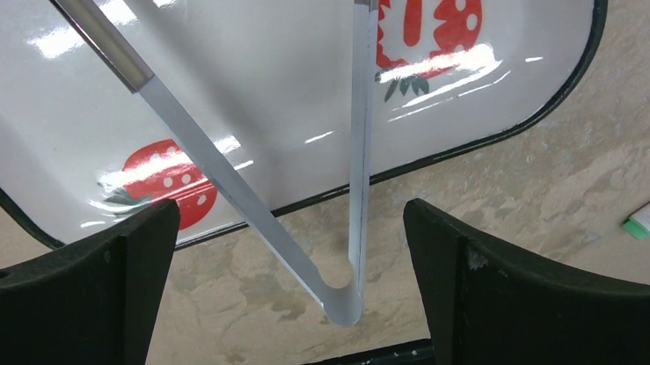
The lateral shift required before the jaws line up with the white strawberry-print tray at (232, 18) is 2.3 cm left.
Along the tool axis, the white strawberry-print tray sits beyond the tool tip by 5.8 cm.
